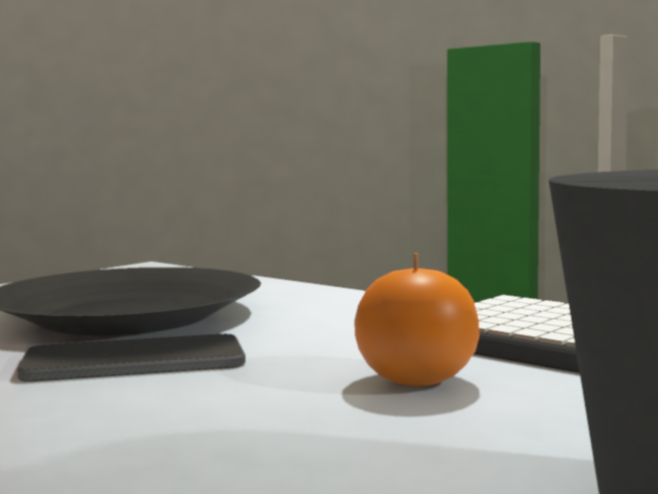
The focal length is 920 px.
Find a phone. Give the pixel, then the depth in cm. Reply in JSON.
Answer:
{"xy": [130, 357], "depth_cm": 59.8}

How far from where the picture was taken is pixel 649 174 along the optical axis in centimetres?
37.6

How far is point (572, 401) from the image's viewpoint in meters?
0.52

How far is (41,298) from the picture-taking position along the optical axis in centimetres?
79.5

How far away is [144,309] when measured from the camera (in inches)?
30.66

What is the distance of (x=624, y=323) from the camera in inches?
12.47

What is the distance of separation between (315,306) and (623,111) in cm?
179.5

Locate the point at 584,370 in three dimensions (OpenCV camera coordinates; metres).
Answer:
(0.096, 0.047, 0.351)

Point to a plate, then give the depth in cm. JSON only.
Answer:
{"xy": [122, 298], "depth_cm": 83.0}

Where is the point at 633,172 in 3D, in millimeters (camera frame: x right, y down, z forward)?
(130, -32, 399)

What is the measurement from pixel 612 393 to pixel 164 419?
0.834ft

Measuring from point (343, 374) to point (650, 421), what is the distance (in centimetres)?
28.0

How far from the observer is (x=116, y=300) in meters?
0.82

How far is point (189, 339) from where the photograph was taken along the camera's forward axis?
0.65 m

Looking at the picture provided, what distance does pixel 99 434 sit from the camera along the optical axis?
47.2 centimetres
